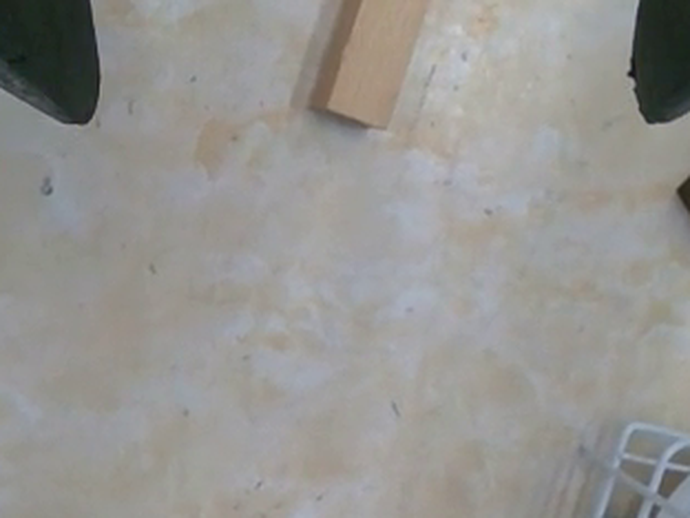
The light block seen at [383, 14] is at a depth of 12.8 inches.
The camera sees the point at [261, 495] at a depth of 14.2 inches.
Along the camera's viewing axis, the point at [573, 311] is 15.8 inches out.
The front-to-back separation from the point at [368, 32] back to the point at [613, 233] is 3.0 inches.
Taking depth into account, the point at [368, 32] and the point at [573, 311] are 6.0 inches apart.
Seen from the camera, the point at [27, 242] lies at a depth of 12.1 inches.
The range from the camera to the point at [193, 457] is 13.6 inches.
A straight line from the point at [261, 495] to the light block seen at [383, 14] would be 7.1 inches long.
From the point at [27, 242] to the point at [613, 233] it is 9.2 inches.
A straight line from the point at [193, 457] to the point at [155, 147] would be 4.4 inches long.
